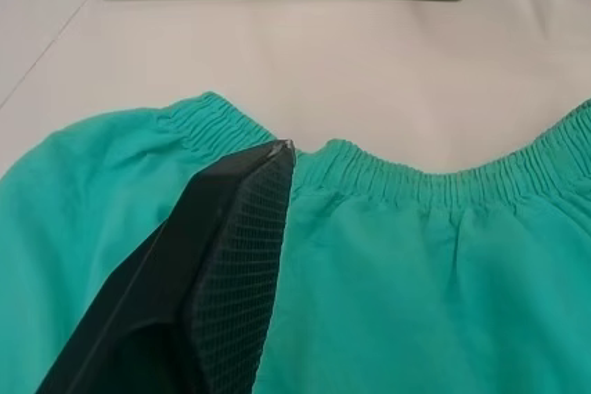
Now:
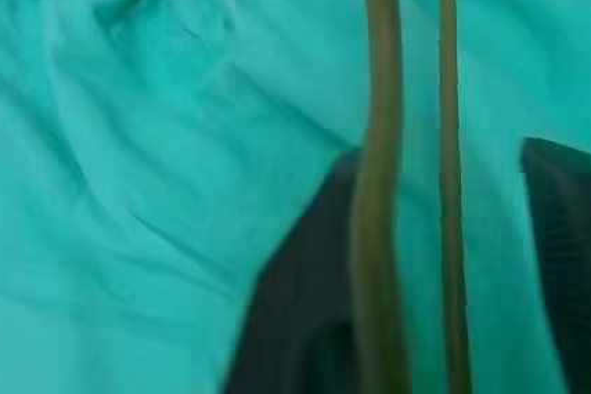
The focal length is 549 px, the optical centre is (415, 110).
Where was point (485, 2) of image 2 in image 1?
[519, 339]
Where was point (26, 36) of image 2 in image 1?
[93, 207]
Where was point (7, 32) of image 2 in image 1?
[79, 196]
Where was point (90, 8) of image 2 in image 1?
[157, 202]
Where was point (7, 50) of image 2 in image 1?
[71, 214]
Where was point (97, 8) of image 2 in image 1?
[163, 204]
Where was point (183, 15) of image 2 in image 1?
hidden
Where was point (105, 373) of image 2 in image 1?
out of view
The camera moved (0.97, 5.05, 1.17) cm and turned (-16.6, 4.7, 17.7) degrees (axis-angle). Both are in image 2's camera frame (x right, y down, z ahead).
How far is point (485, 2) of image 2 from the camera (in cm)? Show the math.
In image 1: (519, 339)
Lens distortion: small
With the camera's turn undone = (519, 339) rotated by (16.6, -4.7, -17.7) degrees = (504, 137)
Shift in y = 137 - 2 = 135 px
Pixels from centre = 137 - 110 = 27 px
Depth = (focal length · move down - pixels from centre · move ahead) / shift = (549 · 5.05 - 27 · 1.17) / 135 = (2772.45 - 31.59) / 135 = 2740.86 / 135 = 20.3 cm
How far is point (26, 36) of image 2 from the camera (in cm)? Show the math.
In image 1: (93, 207)
Lens distortion: too large to triangulate
Depth ≈ 22.5 cm
